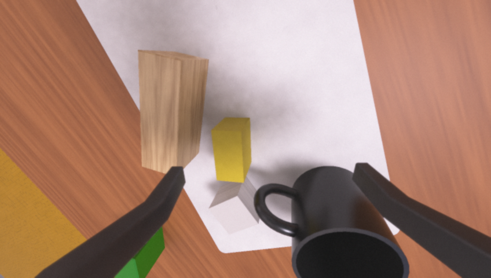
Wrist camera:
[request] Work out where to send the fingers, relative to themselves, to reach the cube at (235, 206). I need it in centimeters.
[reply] left 2.2cm / down 7.3cm / forward 5.2cm
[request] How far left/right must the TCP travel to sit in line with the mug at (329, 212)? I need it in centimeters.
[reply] right 4.5cm
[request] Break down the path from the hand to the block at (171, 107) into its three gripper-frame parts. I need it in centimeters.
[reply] left 6.8cm / up 2.3cm / forward 5.1cm
